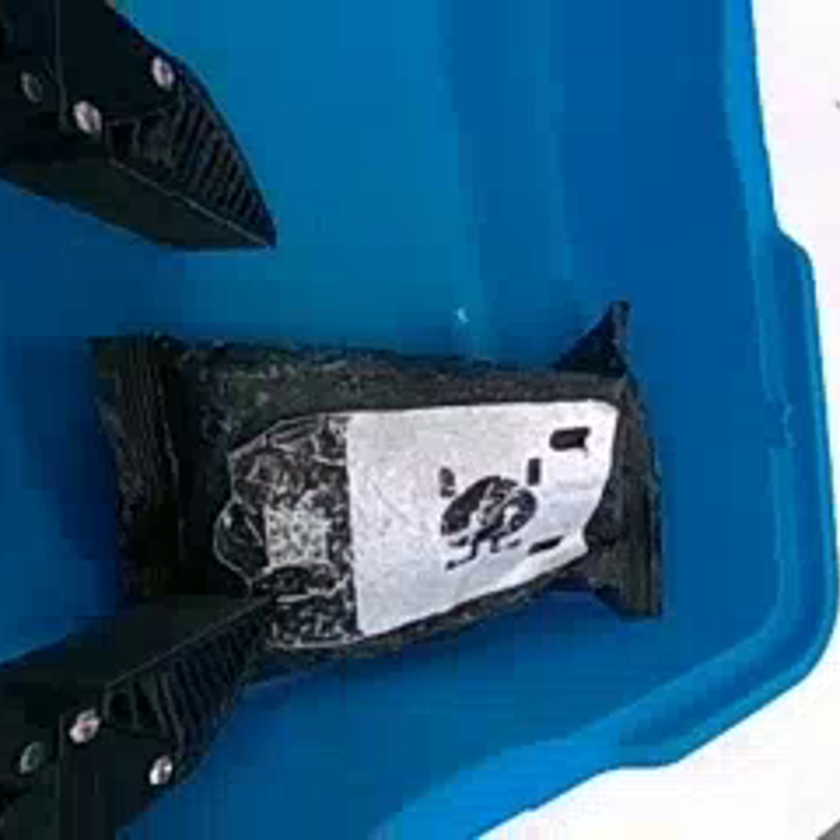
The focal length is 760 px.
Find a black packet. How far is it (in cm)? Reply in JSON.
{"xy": [383, 488], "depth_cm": 16.8}
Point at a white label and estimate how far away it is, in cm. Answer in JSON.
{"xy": [477, 481], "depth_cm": 18.1}
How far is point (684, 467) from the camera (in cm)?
23.3
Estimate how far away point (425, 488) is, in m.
0.17
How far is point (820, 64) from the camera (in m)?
0.34
